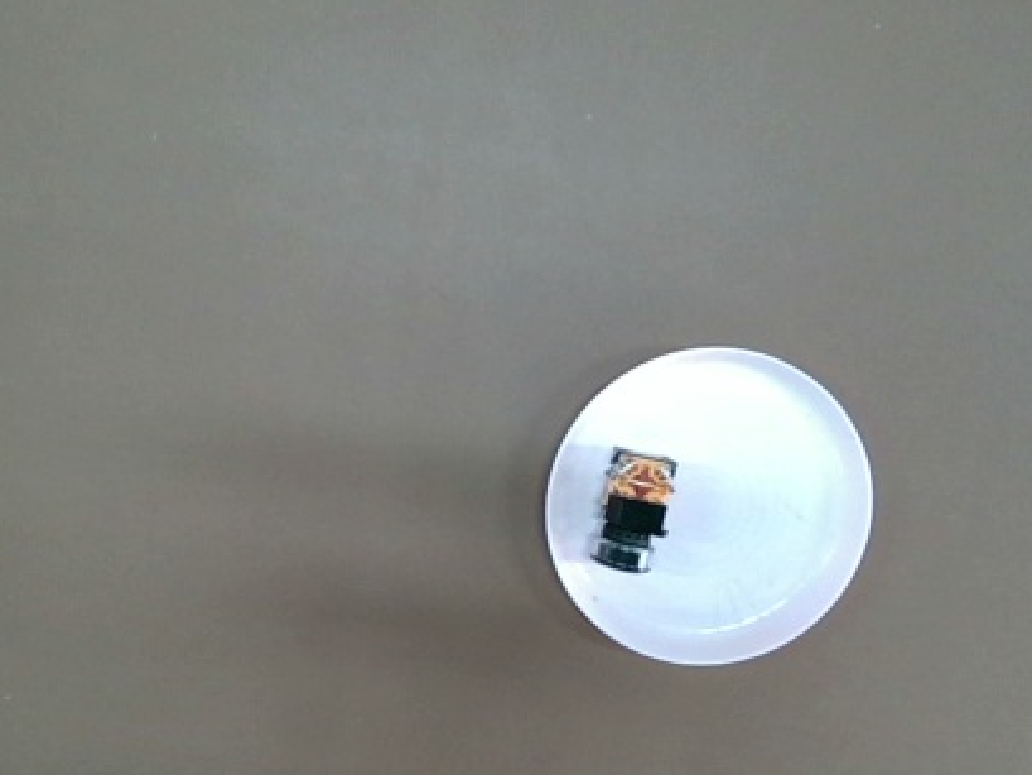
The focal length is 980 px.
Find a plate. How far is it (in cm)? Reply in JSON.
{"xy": [768, 511], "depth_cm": 56.6}
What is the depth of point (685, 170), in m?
0.541
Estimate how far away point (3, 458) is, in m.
0.582
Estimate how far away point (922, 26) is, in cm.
52.4
